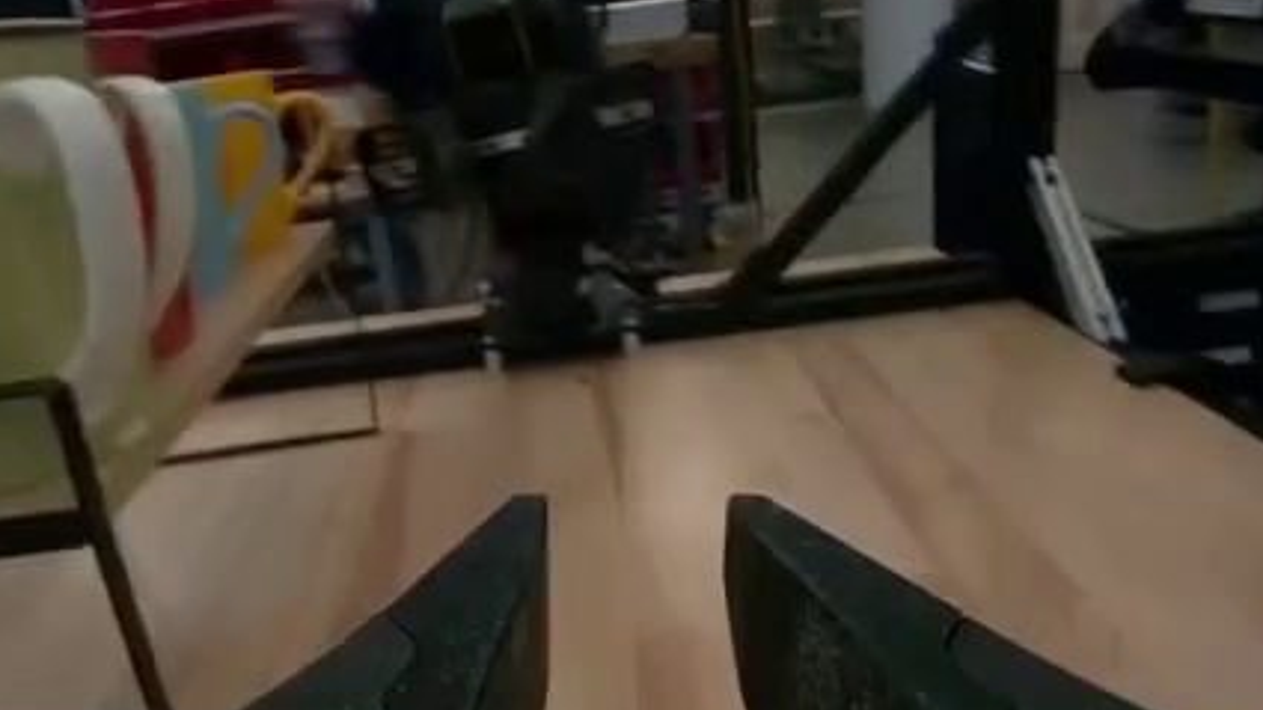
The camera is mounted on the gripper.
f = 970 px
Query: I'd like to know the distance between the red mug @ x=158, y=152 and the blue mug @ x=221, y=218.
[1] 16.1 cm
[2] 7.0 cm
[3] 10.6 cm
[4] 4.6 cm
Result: [1] 16.1 cm
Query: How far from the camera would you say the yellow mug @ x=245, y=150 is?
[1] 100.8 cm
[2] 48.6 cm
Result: [2] 48.6 cm
